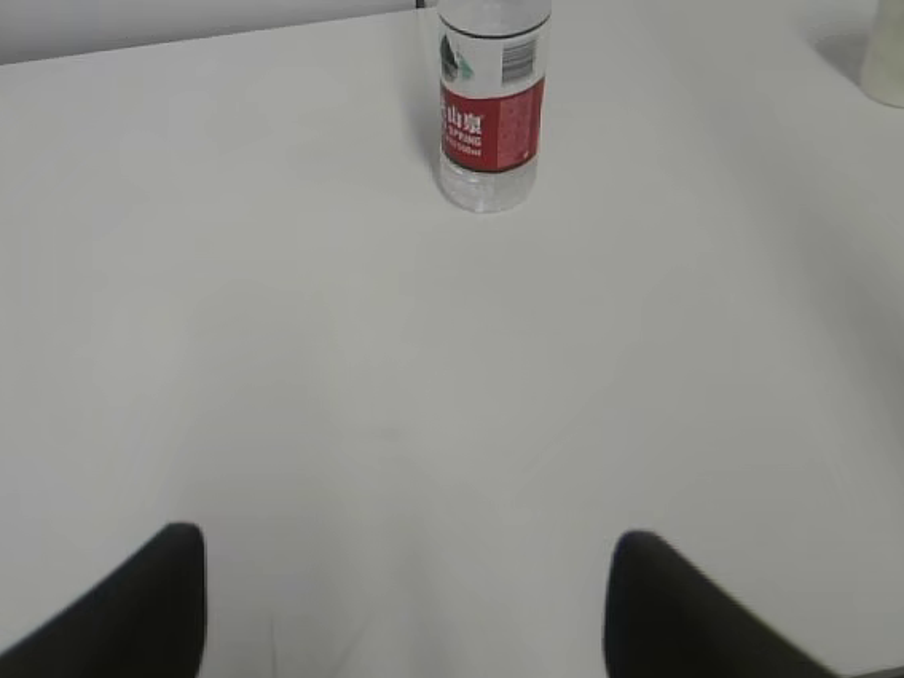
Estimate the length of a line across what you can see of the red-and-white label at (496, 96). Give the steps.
Physical size ≈ 5.6 cm
Edge pixels: (442, 95), (541, 98)
Apparent size = sqrt((541 - 442)^2 + (98 - 95)^2) = 99 px
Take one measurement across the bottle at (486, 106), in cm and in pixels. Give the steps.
Physical size ≈ 5.7 cm
Edge pixels: (442, 106), (541, 106)
Apparent size = 541 - 442 = 99 px
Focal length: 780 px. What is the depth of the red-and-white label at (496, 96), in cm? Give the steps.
Distance = focal length * physical size / apparent size = 780 * 5.6 / 99 = 44.1 cm
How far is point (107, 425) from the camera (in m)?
0.413
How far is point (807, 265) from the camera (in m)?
0.446
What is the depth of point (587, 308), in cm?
44.0
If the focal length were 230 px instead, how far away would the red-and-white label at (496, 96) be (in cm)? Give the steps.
Distance = focal length * physical size / apparent size = 230 * 5.6 / 99 = 13.0 cm
